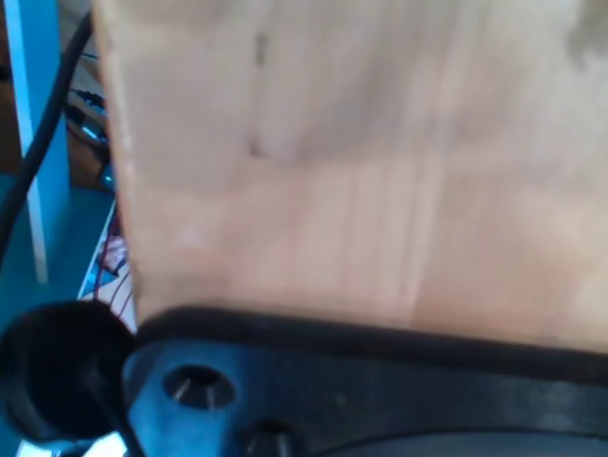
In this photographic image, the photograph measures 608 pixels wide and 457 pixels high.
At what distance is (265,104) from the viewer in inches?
4.32

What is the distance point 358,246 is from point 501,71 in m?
0.033

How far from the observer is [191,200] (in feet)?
0.399

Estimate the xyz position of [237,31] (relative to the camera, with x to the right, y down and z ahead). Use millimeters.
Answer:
(-8, -23, 103)

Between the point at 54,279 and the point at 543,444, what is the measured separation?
1281mm

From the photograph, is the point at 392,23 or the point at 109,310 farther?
the point at 109,310

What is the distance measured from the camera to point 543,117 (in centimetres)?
10.7

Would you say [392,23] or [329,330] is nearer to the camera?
[392,23]

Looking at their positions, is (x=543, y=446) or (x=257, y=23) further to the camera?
(x=543, y=446)

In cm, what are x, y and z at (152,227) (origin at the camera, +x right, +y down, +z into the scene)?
(-2.2, 0.0, 12.6)

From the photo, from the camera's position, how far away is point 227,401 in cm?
14.3

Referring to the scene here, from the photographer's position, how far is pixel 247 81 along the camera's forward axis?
0.108 meters

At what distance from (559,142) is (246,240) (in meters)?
0.045

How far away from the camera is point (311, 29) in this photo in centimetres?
10.2

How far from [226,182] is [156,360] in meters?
0.035

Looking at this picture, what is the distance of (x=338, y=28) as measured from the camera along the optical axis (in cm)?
10.2

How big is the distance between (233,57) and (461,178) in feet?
0.109

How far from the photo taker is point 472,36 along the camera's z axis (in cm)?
10.1

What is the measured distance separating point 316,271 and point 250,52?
0.120 feet

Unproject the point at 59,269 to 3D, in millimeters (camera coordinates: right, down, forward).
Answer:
(-377, 64, 1354)

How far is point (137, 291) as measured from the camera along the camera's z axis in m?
0.135
